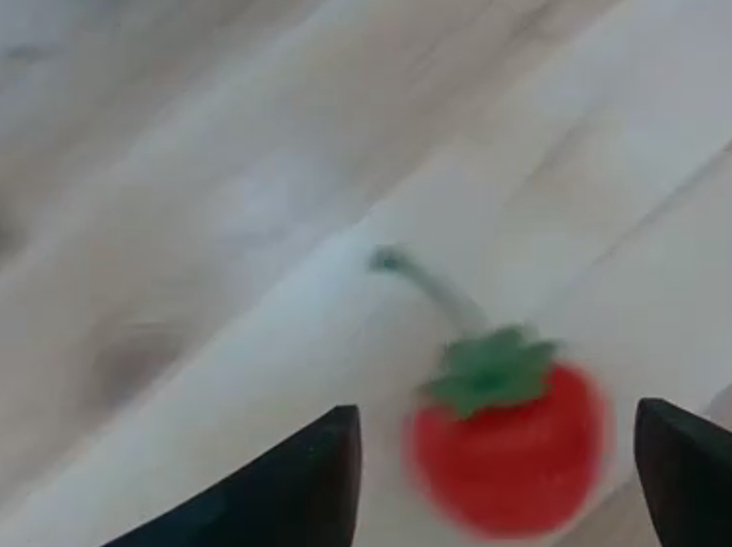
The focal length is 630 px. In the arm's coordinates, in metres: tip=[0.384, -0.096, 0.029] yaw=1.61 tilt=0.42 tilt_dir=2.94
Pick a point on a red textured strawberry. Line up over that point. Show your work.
Red textured strawberry: pixel (505, 427)
Going straight down, the gripper lands at: (489, 425)
Error right in the picture ≈ 0.003 m
Error up in the picture ≈ -0.001 m
Picture right, in the arm's axes = (cos(yaw), sin(yaw)) = (cos(1.61), sin(1.61)) = (-0.039, 0.999)
Picture up, in the arm's axes = (-sin(yaw), cos(yaw)) = (-0.999, -0.039)
Move = error right × picture right + error up × picture up = 0.003 × (-0.039, 0.999) + (-0.001) × (-0.999, -0.039) = (0.001, 0.003) m
New position = tip + move = (0.384, -0.096) + (0.001, 0.003) = (0.385, -0.093) m
Distance to move = √(0.001² + 0.003²) = 0.003 m
Lined up already (within 0.02 m)? 0.003 < 0.02, so yes
